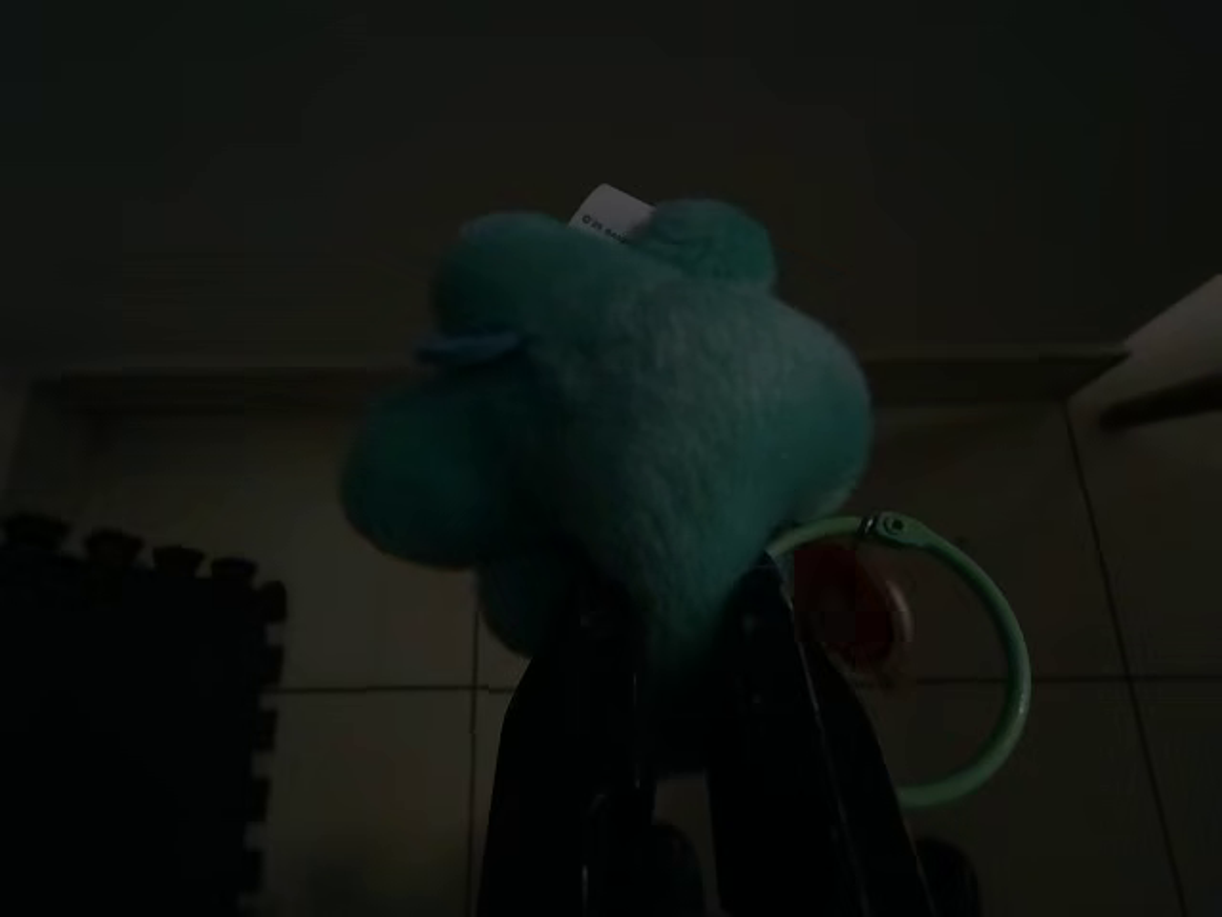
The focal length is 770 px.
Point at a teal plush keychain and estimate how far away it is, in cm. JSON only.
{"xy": [621, 405], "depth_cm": 8.8}
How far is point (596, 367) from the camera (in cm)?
9.2
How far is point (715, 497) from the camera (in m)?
0.085
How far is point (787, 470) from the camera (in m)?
0.093
